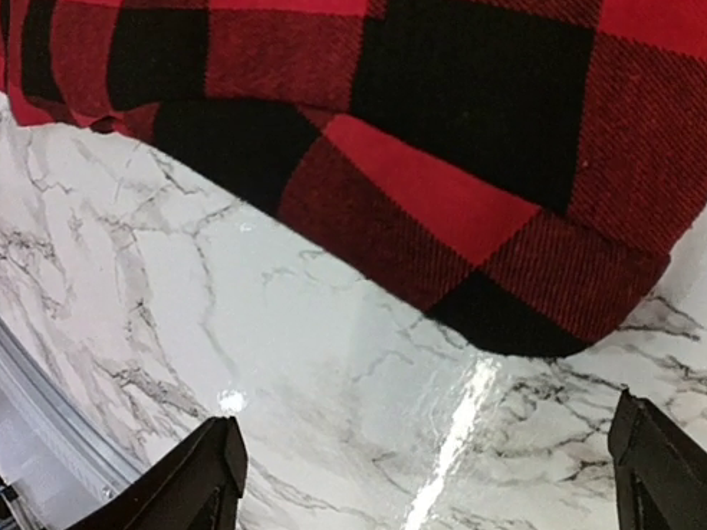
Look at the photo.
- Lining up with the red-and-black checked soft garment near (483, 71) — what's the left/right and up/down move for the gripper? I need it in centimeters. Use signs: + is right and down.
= (1.1, -7.1)
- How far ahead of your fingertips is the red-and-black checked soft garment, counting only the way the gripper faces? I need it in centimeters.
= 2.2
